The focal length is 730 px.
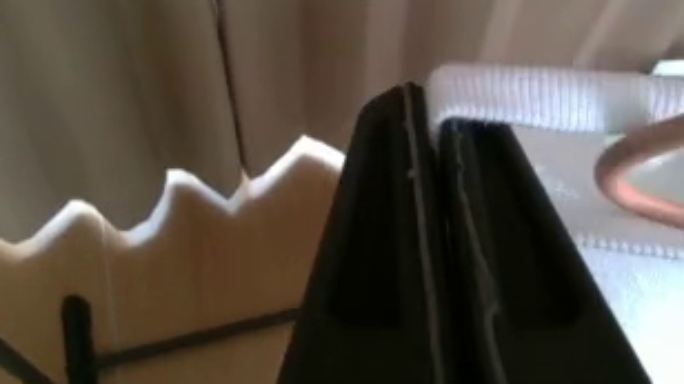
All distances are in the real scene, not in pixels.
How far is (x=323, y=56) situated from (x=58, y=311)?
633 mm

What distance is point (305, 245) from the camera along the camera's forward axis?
131.3 cm

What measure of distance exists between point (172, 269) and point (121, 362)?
17.5 cm

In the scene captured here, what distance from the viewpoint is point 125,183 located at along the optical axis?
1.235 meters

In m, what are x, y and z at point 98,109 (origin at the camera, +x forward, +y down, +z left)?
(1.035, -0.119, 0.347)

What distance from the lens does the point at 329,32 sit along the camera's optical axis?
99.7 cm

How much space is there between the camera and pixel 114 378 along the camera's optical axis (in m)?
1.206

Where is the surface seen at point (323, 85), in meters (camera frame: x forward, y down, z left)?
(1.114, -0.167, 0.029)

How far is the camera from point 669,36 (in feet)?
4.092

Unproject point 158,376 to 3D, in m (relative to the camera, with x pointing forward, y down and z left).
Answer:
(1.208, 0.299, 0.298)

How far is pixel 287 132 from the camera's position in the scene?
1.214m

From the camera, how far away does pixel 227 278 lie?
128.6 centimetres

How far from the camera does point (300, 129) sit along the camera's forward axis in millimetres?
1218

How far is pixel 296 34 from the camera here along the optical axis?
99.0 centimetres
